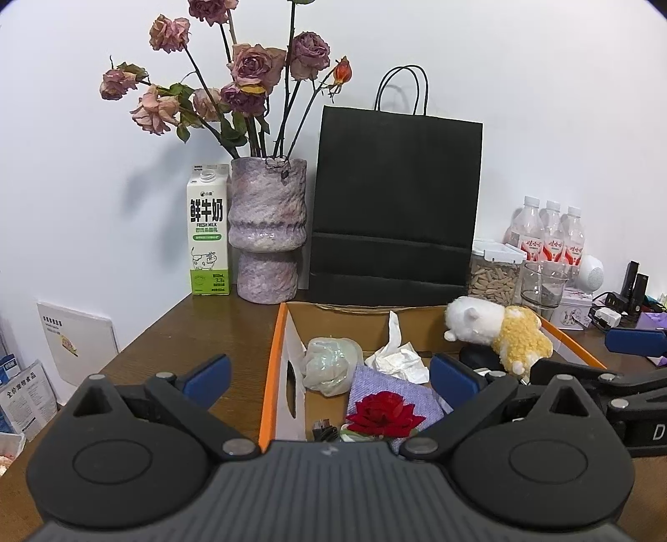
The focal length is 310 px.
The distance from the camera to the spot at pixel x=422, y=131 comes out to 0.42 m.
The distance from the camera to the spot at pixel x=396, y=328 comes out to 0.35 m.
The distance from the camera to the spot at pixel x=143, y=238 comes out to 0.63 m.
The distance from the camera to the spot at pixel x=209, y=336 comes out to 0.41 m.
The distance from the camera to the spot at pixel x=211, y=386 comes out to 0.12 m.
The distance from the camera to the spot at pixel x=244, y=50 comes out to 0.31 m.
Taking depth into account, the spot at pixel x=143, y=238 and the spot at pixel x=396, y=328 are 0.60 m apart.
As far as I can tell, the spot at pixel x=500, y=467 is 0.05 m from the camera.
